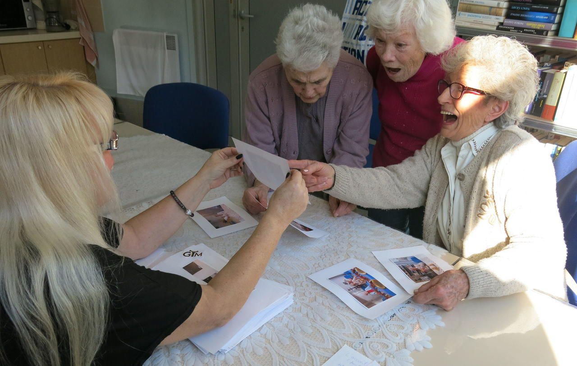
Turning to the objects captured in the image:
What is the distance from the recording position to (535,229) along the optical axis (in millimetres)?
1253

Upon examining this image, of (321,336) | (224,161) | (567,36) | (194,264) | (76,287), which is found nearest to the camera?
(76,287)

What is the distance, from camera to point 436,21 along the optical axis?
1677mm

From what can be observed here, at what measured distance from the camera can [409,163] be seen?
1.68 m

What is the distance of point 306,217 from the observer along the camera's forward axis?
1.65 meters

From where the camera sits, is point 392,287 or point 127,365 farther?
point 392,287

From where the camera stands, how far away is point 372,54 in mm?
2111

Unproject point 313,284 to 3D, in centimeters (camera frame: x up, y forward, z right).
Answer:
(-30, 125, 7)

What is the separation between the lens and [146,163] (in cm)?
209

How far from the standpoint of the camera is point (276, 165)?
1419 millimetres

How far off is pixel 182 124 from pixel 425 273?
1956 millimetres

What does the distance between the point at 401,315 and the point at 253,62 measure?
11.9 ft

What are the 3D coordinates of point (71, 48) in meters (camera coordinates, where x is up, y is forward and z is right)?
(1.46, 4.60, -2.34)

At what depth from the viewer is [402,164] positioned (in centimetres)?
169

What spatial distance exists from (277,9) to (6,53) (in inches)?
105

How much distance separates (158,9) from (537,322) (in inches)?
167

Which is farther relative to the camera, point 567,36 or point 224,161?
point 567,36

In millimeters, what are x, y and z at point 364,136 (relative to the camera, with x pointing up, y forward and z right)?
(216, 1970, 353)

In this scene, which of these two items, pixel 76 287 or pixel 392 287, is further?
pixel 392 287

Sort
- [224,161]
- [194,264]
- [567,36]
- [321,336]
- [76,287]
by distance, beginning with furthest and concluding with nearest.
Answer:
[567,36] > [224,161] > [194,264] > [321,336] > [76,287]

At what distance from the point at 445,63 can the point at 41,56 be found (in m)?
4.28

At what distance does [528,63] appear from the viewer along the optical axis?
1.39 meters

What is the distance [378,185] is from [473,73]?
52cm
